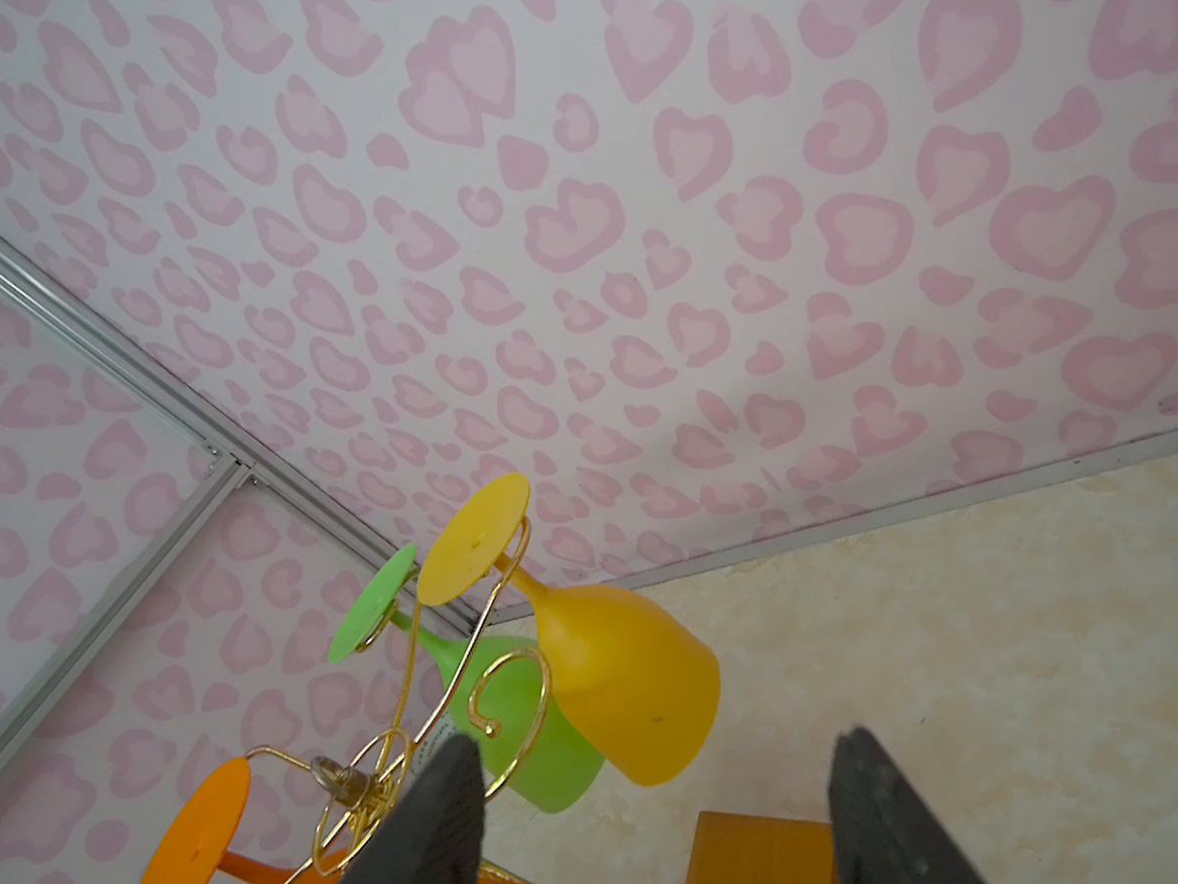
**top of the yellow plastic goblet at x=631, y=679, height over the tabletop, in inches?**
13.4

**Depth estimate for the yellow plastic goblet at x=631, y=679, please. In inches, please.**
13.9

